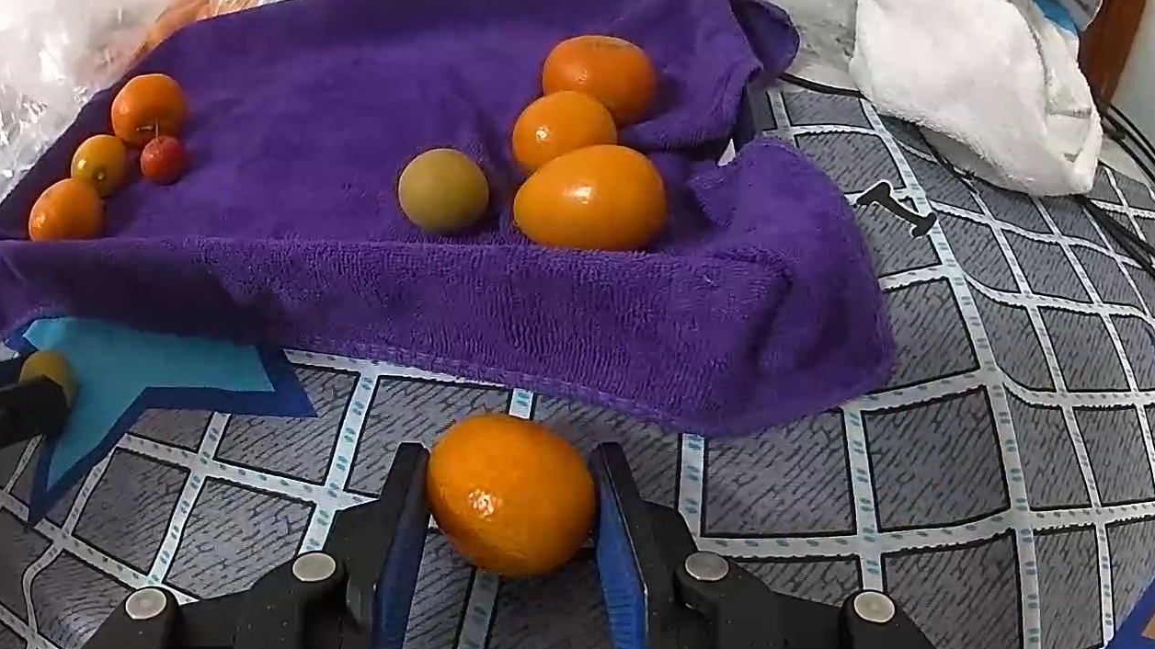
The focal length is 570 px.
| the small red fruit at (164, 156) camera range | 22.1 cm |
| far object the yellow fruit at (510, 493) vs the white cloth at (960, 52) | the white cloth |
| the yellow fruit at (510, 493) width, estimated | 3.2 cm |
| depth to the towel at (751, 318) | 11.1 cm |
